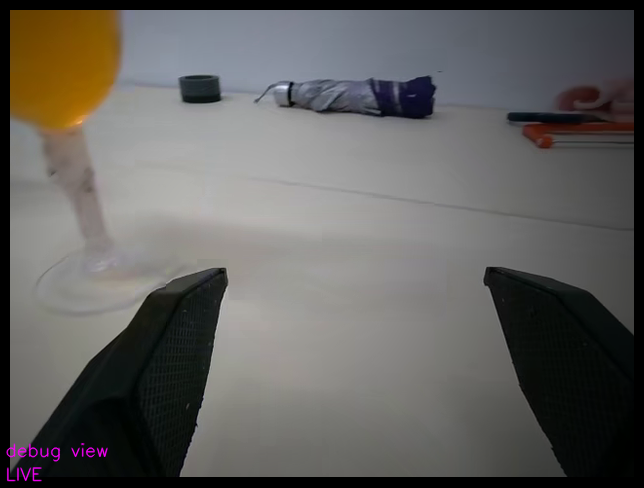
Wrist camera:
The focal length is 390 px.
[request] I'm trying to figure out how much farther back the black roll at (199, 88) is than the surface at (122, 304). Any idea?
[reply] 42.4cm
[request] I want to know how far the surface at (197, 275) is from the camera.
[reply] 9.3cm
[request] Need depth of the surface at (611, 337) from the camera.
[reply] 6.3cm
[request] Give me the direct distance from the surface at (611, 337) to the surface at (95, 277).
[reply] 22.9cm
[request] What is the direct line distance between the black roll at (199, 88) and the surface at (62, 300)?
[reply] 50.8cm
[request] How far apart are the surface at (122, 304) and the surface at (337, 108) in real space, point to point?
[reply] 45.0cm
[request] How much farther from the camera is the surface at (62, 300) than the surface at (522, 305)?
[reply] 11.1cm
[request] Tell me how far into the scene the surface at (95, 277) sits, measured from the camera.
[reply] 21.3cm
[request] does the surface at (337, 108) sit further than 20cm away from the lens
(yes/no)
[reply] yes
